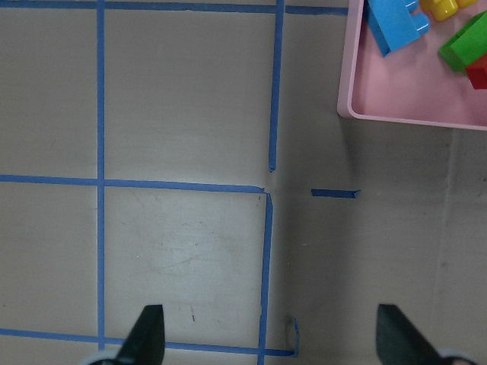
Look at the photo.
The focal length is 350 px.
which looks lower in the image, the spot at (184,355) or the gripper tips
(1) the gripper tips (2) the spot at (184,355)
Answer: 2
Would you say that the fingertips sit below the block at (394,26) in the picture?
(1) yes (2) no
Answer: 1
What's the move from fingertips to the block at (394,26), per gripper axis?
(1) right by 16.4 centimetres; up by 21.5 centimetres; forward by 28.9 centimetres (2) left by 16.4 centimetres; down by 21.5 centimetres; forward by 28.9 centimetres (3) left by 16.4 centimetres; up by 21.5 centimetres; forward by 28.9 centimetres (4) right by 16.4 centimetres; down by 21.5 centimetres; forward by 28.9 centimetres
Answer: 1
